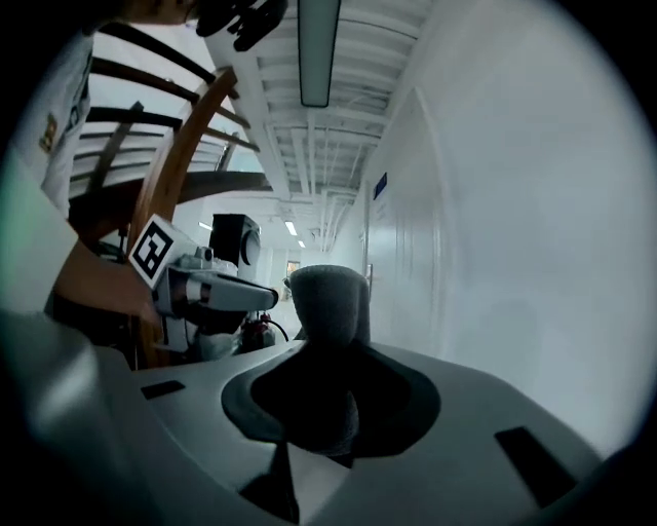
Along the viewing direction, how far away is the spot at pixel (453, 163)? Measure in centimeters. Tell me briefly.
About 43.2 centimeters.
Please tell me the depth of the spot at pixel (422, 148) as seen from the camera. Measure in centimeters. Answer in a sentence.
I'd estimate 61.3 centimeters.
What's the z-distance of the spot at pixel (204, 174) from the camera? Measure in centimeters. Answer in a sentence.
The depth is 85.4 centimeters.
